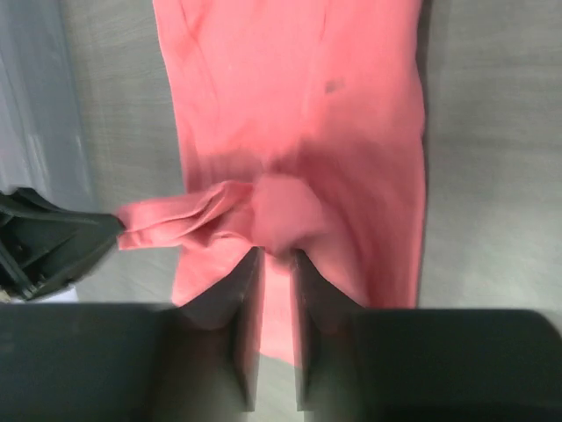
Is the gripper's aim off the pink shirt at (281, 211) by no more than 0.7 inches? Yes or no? No
